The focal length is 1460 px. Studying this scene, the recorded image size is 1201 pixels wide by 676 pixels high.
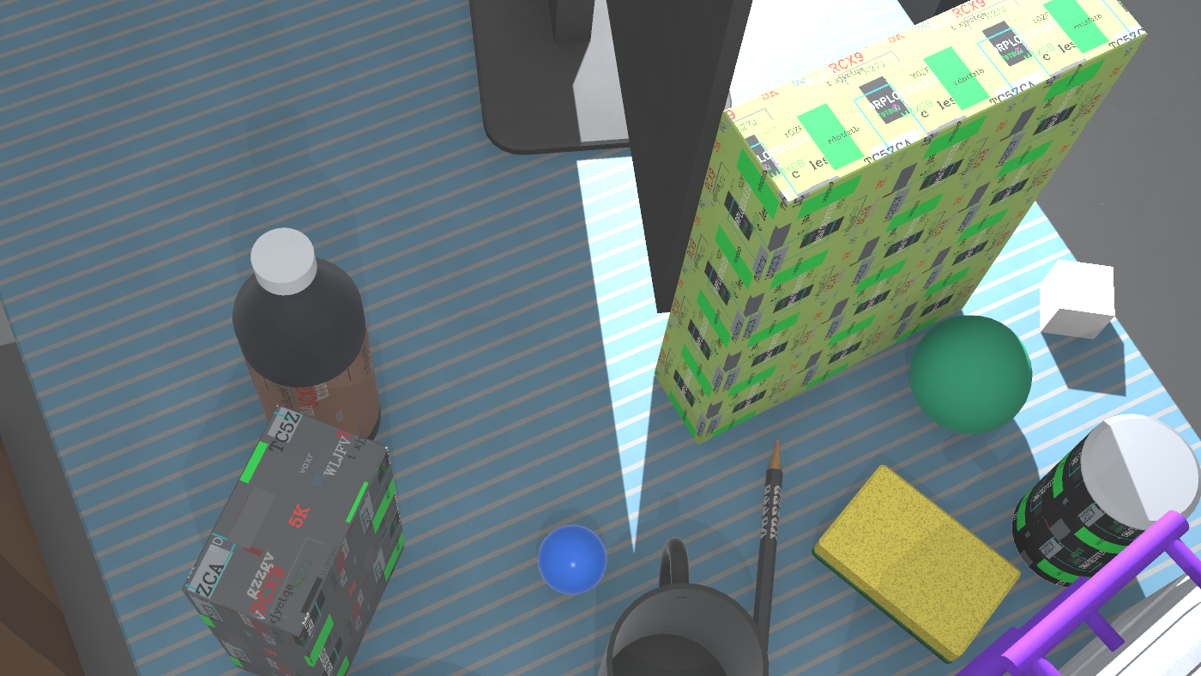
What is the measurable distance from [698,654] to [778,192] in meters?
0.320

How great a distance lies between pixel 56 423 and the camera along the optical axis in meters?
0.872

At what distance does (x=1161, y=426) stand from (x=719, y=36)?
357 millimetres

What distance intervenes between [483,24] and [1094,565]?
1.738 ft

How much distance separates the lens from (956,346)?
860mm

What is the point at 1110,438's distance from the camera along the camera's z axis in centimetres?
78.2

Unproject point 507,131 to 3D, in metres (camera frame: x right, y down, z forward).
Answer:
(-0.062, -0.137, 0.969)

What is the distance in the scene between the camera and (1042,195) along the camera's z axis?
1.890m

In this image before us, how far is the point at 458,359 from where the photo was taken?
90.7 cm

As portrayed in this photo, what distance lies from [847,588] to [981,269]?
0.210 m

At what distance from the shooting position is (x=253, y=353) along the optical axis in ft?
2.429

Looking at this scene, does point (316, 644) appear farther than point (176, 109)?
No

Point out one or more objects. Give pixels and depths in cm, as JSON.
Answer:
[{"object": "box", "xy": [876, 196], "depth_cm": 67.8}, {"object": "ball", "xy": [970, 374], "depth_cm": 85.2}]

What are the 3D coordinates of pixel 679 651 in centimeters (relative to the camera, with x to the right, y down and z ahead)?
(4.6, 18.0, 83.6)

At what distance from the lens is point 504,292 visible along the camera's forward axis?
929mm

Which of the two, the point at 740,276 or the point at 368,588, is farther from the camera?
the point at 368,588

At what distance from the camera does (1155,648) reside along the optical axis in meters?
0.581

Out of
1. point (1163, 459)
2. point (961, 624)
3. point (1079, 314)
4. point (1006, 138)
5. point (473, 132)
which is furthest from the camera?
point (473, 132)
